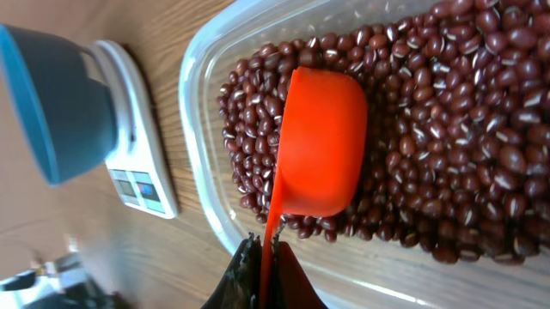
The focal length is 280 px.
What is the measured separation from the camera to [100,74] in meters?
0.280

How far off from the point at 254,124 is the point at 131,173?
0.947 feet

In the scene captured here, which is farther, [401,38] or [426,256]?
[426,256]

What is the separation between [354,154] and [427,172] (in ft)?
0.096

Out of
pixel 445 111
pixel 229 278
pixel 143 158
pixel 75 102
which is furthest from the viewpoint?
pixel 143 158

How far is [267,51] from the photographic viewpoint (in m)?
0.119

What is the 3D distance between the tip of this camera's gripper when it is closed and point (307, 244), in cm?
12.0

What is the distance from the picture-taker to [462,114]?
0.296 feet

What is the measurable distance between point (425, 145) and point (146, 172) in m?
0.302

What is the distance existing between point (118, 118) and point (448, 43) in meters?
0.300

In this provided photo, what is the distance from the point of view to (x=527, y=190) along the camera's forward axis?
0.085 m

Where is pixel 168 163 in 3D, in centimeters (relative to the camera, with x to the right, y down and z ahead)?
(-12.3, 1.2, 32.7)

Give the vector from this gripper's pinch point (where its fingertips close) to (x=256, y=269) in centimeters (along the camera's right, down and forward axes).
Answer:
(-0.4, -0.4, -2.2)

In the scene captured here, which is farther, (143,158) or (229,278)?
(143,158)

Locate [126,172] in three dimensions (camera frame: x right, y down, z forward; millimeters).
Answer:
(-193, 25, 367)

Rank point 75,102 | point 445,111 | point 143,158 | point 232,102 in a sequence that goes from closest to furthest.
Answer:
point 445,111 → point 232,102 → point 75,102 → point 143,158

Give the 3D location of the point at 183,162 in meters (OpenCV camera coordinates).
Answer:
(-0.097, 0.010, 0.302)

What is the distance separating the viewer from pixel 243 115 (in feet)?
0.432

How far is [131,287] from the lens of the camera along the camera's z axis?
23.06 inches

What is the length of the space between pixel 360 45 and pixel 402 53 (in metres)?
0.016

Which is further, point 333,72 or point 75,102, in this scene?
point 75,102

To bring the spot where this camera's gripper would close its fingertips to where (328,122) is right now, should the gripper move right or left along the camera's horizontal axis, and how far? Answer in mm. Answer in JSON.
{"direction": "right", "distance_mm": 19}

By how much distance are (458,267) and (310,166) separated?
0.106 m

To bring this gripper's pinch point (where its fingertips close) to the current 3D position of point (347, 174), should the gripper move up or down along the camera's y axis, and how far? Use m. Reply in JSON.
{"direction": "up", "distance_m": 0.027}

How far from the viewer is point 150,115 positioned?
309 mm

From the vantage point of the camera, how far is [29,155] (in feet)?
2.905

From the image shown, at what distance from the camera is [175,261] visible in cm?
38.6
